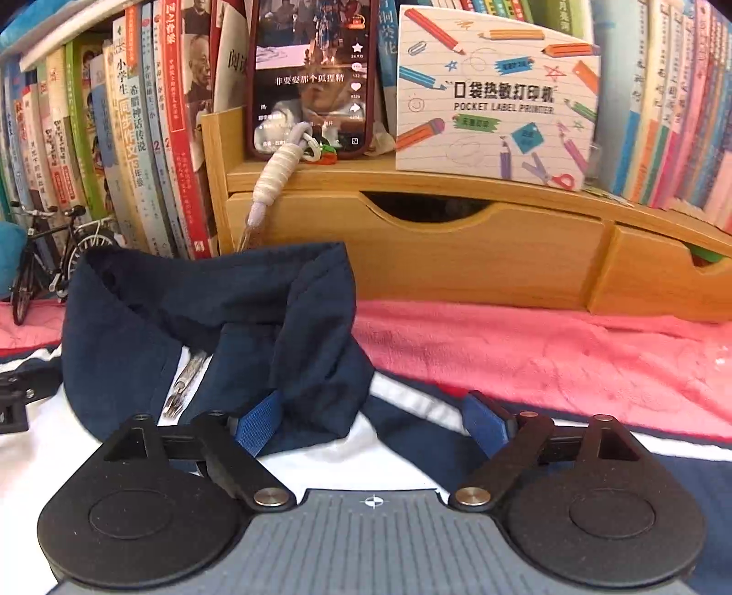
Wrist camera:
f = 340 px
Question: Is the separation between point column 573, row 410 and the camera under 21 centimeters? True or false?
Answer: True.

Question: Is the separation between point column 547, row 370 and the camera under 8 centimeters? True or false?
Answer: False.

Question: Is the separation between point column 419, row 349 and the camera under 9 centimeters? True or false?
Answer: False.

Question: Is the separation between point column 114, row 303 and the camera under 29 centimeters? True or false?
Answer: True.

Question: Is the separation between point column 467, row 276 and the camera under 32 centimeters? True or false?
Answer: True.

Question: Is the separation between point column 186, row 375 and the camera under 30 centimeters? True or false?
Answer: True.

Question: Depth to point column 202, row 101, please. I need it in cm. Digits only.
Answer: 15.2

